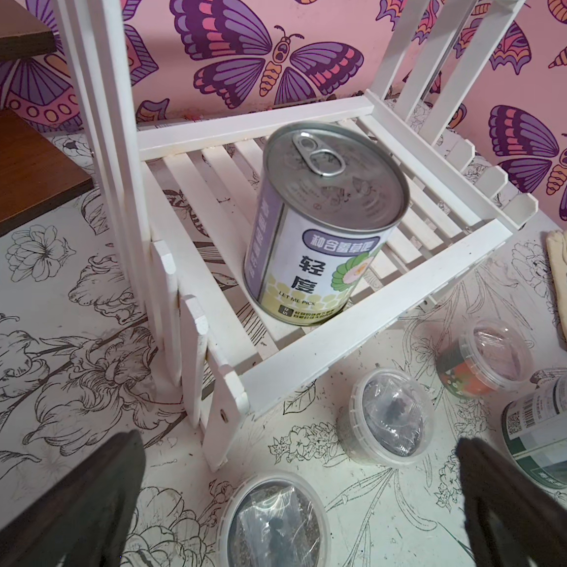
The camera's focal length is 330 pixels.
Would you mind estimating how wide the watermelon-patterned can near (x=333, y=204) is?
a) 4.9 in
b) 9.5 in
c) 1.3 in
d) 2.5 in
=> d) 2.5 in
How far into the scene is the watermelon-patterned can near (x=333, y=204), counting from the camera?
a) 5.9 in
b) 1.5 in
c) 3.0 in
=> a) 5.9 in
